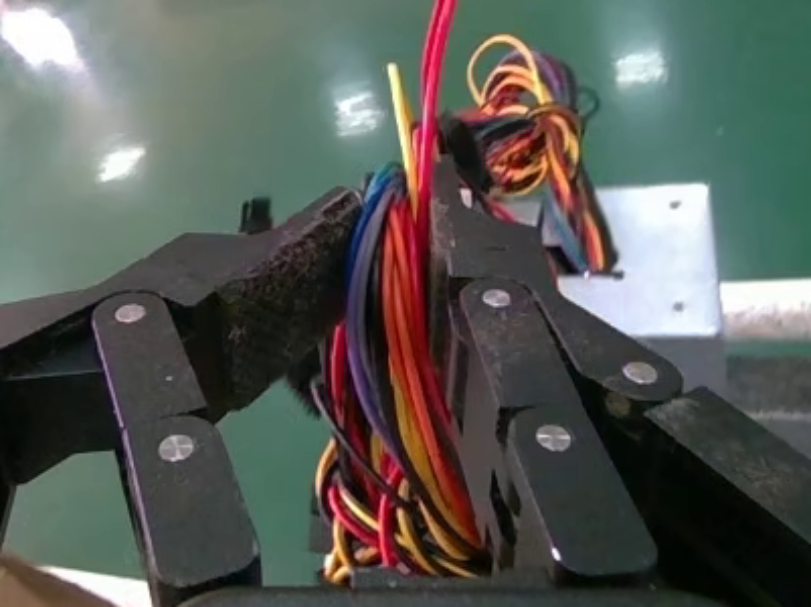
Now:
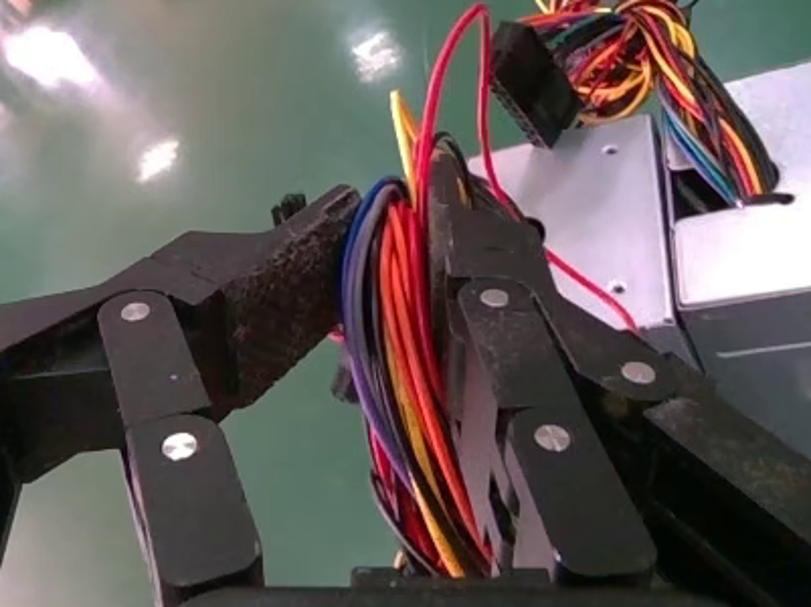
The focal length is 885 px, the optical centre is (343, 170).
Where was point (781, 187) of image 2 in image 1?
[617, 267]
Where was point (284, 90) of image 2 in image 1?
[262, 123]
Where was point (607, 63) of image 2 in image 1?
[517, 153]
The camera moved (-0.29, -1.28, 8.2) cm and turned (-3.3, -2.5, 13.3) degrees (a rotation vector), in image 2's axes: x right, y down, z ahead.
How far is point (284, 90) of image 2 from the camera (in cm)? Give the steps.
In image 1: (262, 123)
Lens distortion: small
With the camera's turn undone = (262, 123) rotated by (3.3, 2.5, -13.3) degrees = (286, 88)
Shift in x = 286 - 284 = 2 px, too small to triangulate
Depth by eye ≈ 242.4 cm
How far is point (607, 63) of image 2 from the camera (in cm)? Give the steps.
In image 1: (517, 153)
Lens distortion: small
With the camera's turn undone = (517, 153) rotated by (3.3, 2.5, -13.3) degrees = (543, 57)
Shift in x = 543 - 607 = -64 px
Pixels from centre = 543 - 343 = 200 px
Depth = (focal length · move right - pixels from centre · move ahead) / shift = (885 · (-0.29) - 200 · 8.2) / (-64) = (-256.65 - 1640) / (-64) = -1896.65 / (-64) = 29.6 cm
